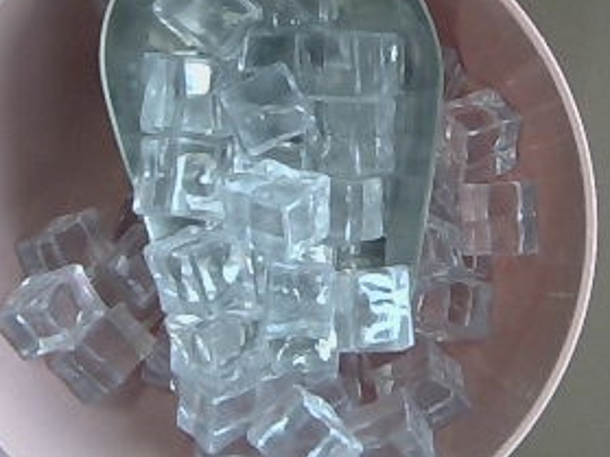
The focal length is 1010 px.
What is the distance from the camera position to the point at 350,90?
292mm

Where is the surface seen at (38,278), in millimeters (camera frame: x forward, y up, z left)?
(343, -16, 87)

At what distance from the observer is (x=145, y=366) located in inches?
13.98

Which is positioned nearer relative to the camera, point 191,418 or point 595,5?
point 191,418

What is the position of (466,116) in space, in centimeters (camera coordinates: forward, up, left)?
(33.1, 3.7, -5.4)

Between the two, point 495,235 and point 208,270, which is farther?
point 495,235

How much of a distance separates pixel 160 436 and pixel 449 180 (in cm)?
13.0

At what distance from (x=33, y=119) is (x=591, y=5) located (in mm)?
206

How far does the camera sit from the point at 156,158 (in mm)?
301

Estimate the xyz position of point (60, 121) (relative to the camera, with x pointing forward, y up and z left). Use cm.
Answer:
(35.5, 3.7, 8.4)

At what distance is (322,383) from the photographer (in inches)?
12.47

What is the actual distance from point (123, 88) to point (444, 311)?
131mm

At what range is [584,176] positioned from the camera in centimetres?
28.2

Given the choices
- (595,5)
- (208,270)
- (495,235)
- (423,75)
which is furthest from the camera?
(595,5)

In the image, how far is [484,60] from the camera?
1.051 feet

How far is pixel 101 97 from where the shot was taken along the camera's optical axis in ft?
1.195

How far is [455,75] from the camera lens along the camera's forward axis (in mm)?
335

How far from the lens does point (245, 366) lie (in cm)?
31.3

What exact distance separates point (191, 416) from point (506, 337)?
4.07 inches

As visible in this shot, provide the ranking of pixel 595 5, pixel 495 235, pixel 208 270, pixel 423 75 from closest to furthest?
pixel 423 75 < pixel 208 270 < pixel 495 235 < pixel 595 5

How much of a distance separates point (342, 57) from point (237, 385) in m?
0.104

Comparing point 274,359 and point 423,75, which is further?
point 274,359

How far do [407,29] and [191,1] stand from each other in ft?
0.205
